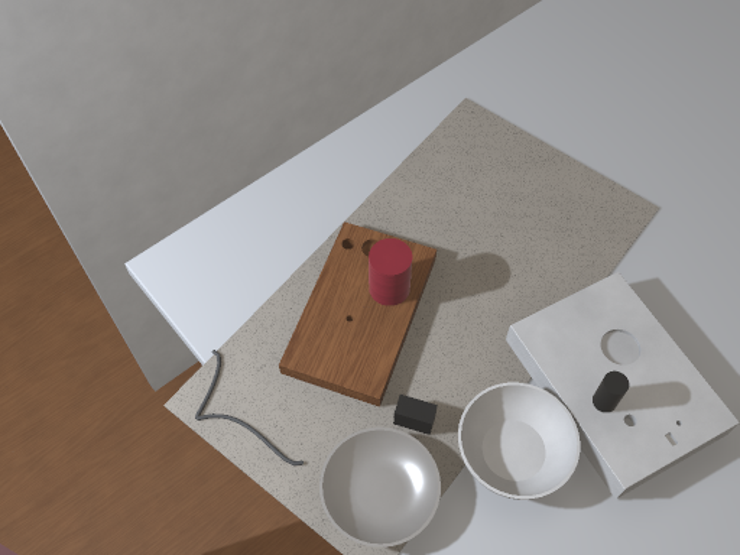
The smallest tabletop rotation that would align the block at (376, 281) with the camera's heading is 20°.
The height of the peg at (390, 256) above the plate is 0.07 m.
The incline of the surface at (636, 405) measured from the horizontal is 0°.
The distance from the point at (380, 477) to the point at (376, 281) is 0.20 m.
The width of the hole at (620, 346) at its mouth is 0.04 m.
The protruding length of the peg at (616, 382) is 0.05 m.
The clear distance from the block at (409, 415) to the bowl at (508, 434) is 0.03 m.
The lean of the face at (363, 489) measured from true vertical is 90°.
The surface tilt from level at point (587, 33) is 0°.
